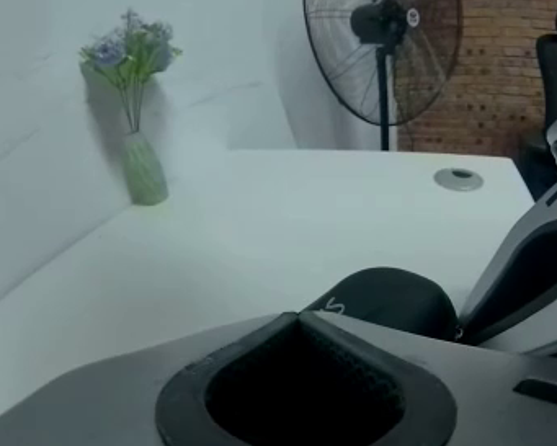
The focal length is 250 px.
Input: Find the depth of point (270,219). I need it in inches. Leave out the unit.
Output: 12.2
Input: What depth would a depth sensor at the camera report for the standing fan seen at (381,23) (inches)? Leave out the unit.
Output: 26.1
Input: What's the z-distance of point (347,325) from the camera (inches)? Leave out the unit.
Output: 3.7
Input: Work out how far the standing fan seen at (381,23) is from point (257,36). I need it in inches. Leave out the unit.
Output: 18.1
